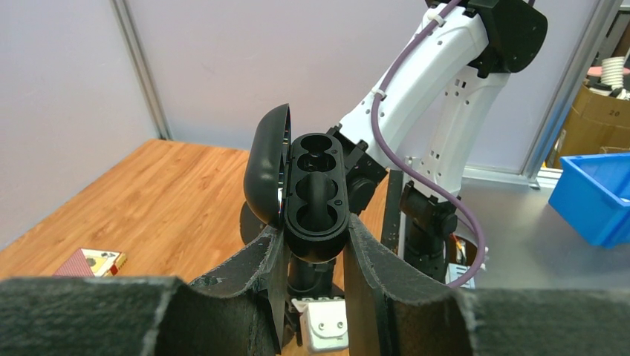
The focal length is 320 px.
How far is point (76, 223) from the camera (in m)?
0.667
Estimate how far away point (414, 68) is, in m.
0.340
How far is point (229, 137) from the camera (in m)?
0.958
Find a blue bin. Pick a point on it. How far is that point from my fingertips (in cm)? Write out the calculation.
Where the fingertips would meet: at (317, 218), depth ≈ 14.9 cm
Blue bin: at (589, 199), depth ≈ 59.1 cm
Ahead = object depth − fingertip depth = 59.1 − 14.9 = 44.2 cm
Right of the fingertips ≈ 50.2 cm
Down from the fingertips ≈ 1.8 cm
Distance = √(ahead² + right² + down²) = √(44.2² + 50.2² + 1.8²) = 66.9 cm
